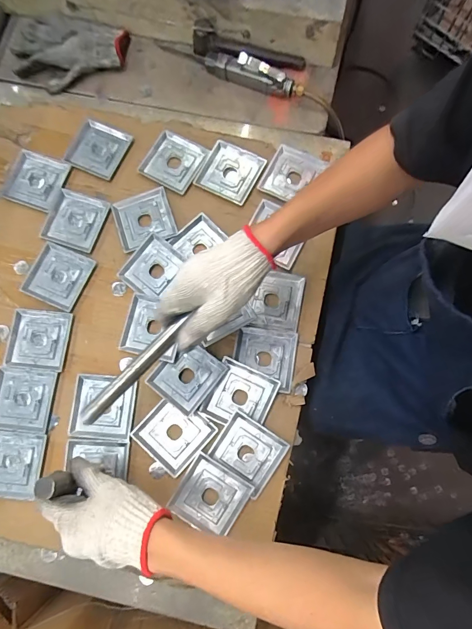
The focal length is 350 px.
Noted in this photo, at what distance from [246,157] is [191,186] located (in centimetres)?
10.0

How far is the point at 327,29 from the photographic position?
593 millimetres

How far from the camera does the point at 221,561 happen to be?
0.319 m

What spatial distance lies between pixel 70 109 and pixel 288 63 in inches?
14.85

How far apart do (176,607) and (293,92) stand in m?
0.787

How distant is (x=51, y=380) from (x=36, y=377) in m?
0.022

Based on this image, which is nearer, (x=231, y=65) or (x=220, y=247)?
(x=220, y=247)

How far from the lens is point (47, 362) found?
0.533m

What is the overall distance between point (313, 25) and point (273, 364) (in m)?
0.521

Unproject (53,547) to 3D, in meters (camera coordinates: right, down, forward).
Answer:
(-0.249, 0.320, 0.459)

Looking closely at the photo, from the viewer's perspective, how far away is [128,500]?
37.5 cm

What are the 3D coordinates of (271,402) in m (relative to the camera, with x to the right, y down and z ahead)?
(0.052, 0.126, 0.486)

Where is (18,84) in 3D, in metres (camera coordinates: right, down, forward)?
(-0.380, -0.397, 0.691)

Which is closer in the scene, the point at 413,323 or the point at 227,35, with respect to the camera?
the point at 413,323

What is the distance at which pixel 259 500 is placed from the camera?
463mm

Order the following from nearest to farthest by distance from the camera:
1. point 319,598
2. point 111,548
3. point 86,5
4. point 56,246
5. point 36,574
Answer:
point 319,598 < point 111,548 < point 36,574 < point 56,246 < point 86,5

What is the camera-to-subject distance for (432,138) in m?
0.348

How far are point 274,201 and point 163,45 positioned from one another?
358mm

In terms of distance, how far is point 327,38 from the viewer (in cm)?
60.5

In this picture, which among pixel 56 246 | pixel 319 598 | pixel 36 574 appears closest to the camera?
pixel 319 598

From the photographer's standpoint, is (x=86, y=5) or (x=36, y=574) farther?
(x=86, y=5)

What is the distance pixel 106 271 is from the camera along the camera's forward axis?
57.1 cm

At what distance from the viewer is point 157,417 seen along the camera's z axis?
49.6cm
